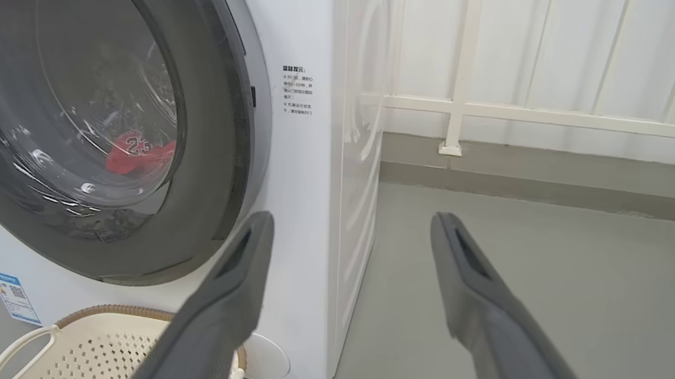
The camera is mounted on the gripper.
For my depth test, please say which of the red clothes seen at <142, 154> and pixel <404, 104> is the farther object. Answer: Pixel <404, 104>
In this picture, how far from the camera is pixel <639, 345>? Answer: 75.6 cm
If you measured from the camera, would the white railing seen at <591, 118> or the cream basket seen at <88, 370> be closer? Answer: The cream basket
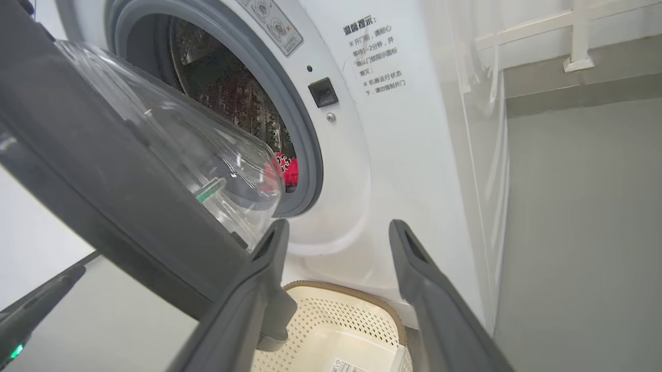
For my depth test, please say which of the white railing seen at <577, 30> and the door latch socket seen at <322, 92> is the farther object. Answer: The white railing
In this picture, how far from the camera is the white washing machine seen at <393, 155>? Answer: 21.8 cm
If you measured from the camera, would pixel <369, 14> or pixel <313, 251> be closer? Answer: Pixel <369, 14>
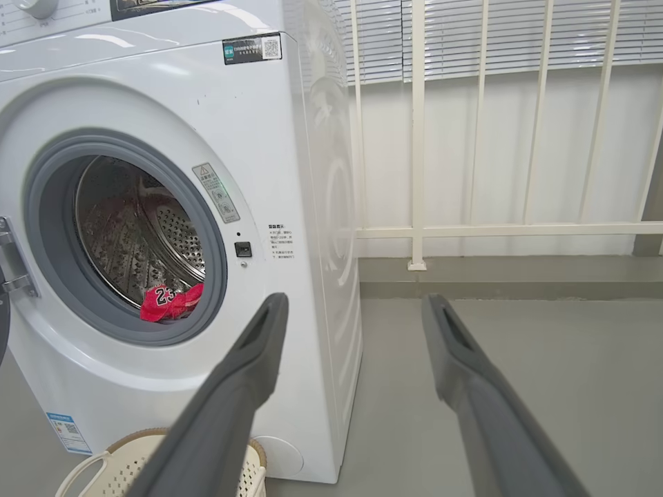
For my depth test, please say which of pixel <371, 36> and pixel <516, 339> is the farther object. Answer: Pixel <371, 36>
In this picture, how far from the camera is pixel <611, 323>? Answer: 104.5 cm
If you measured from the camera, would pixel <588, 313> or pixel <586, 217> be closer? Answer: Pixel <588, 313>
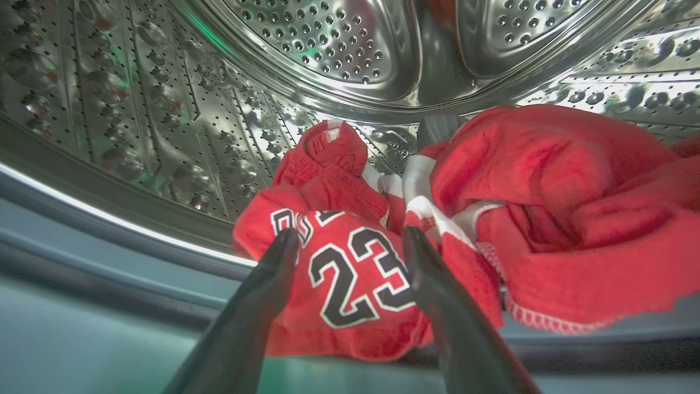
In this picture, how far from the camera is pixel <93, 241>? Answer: 11.3 cm
